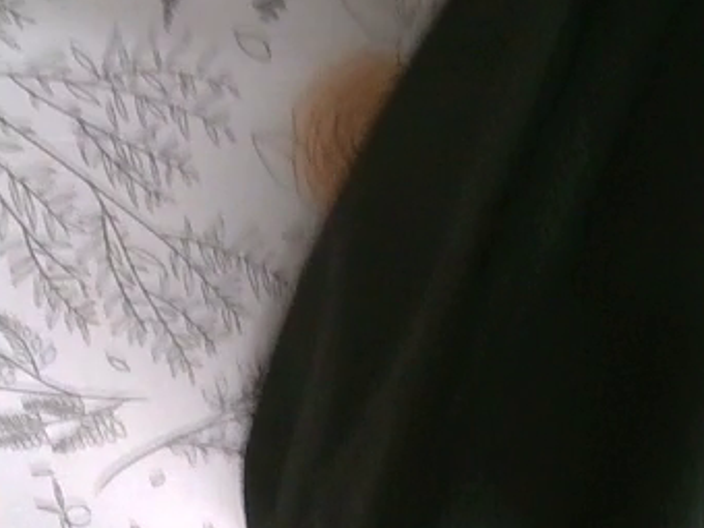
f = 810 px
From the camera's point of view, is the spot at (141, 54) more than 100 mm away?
Yes.
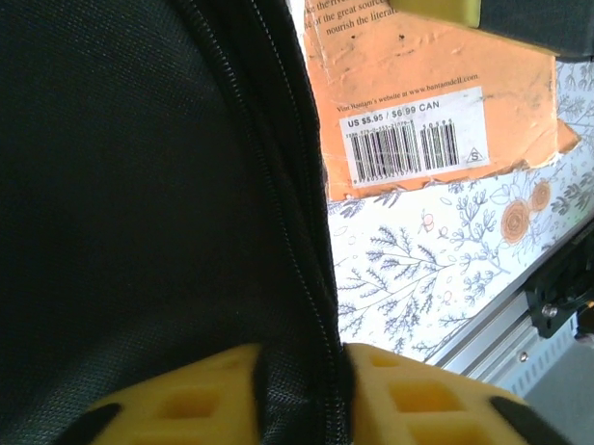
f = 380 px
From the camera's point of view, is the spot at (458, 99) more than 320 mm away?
No.
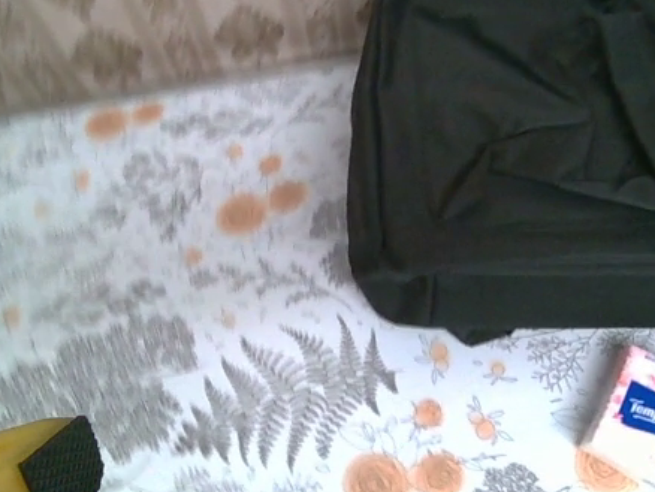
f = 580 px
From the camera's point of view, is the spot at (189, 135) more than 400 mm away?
Yes.
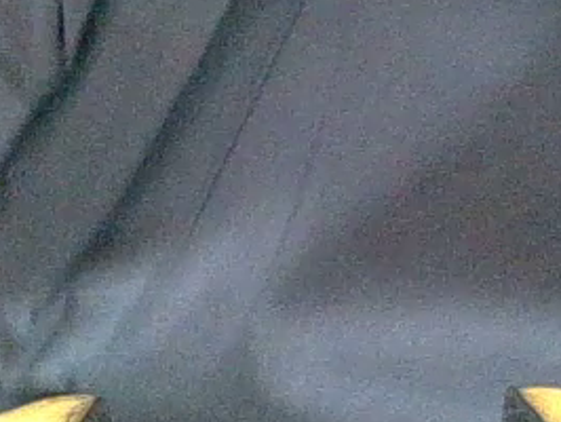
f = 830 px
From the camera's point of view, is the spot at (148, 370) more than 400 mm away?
No.
